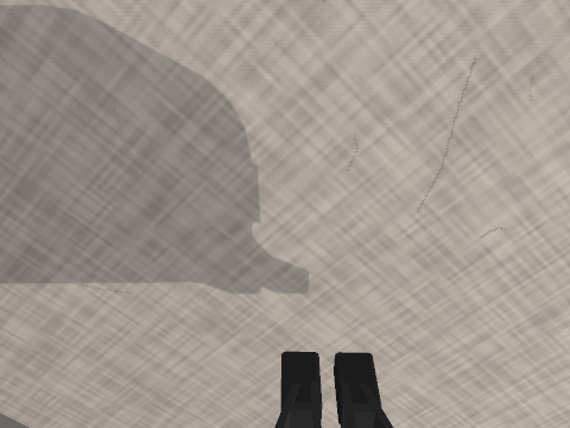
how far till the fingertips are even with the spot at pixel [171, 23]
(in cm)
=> 2.3 cm
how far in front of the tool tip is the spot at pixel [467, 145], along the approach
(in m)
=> 0.024 m
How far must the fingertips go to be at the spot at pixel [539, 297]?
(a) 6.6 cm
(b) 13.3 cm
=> (a) 6.6 cm
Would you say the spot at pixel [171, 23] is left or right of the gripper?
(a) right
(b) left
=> (b) left
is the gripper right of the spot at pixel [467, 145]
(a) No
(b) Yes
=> (a) No
